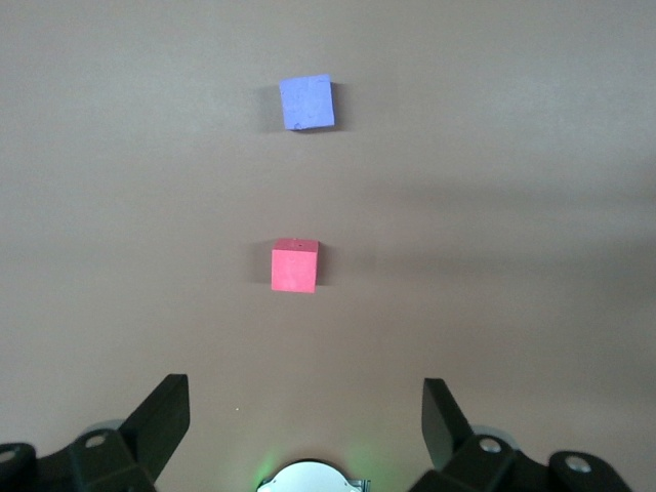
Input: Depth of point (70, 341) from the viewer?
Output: 63.7 centimeters or so.
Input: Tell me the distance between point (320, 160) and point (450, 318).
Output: Straight line: 31.5 centimeters.
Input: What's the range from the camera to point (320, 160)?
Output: Point (320, 160) sits about 55.8 centimeters away.
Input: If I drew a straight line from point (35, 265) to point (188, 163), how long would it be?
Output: Estimated: 29.3 centimeters.
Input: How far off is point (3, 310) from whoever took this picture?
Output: I'd estimate 62.2 centimeters.
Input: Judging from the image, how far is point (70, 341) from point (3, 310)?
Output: Close to 11.0 centimeters.
